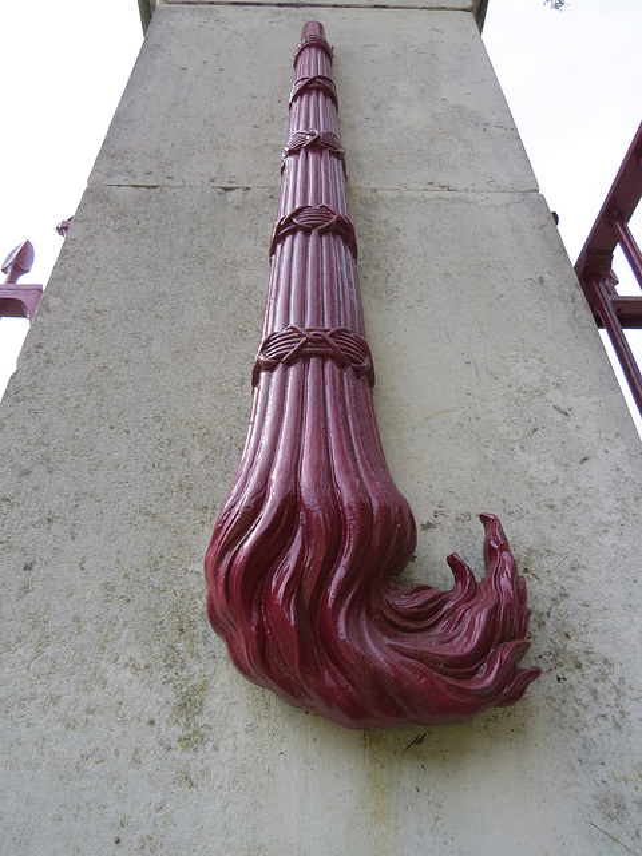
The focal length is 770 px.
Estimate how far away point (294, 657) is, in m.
1.008
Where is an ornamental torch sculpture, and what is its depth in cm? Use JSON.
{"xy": [344, 492], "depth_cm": 110.3}
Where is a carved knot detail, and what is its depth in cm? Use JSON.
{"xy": [314, 348], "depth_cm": 129.4}
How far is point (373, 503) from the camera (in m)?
1.101
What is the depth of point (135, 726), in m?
1.081
